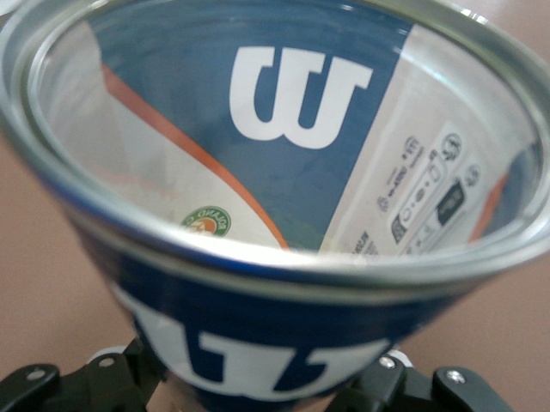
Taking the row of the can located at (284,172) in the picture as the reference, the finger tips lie below it.
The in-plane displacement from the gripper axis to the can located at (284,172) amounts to 1.4 cm to the right and 8.1 cm up.
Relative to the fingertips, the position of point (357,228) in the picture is higher.
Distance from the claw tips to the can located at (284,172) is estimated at 8.4 cm.
